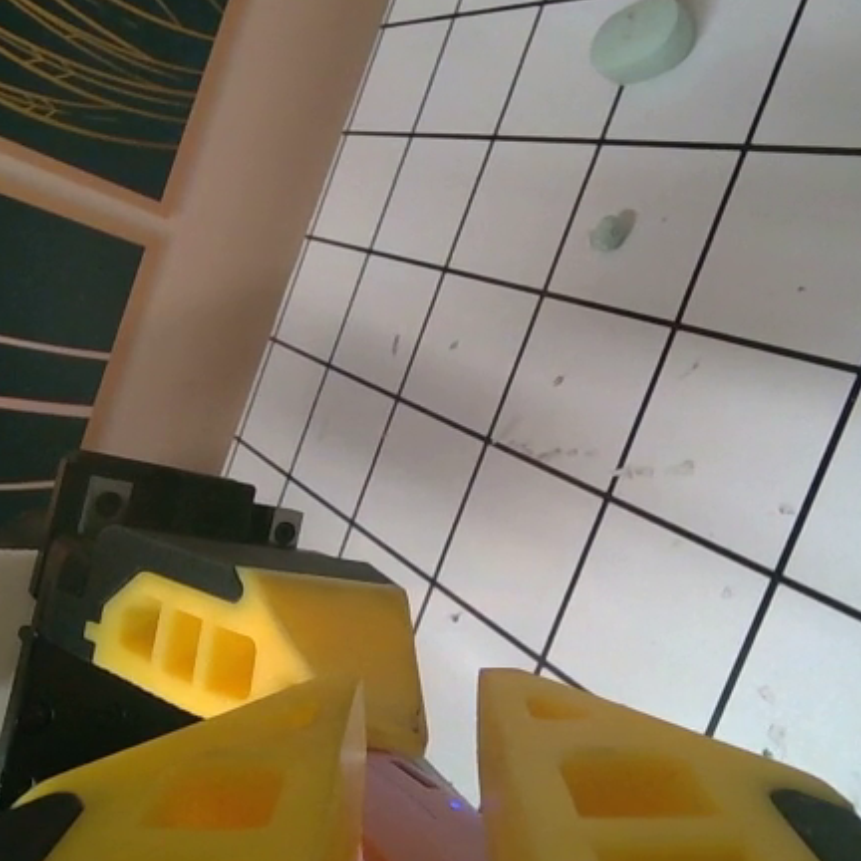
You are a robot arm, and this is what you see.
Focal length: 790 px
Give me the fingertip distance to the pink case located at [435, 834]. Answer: Around 0.6 inches to the pink case located at [435, 834].
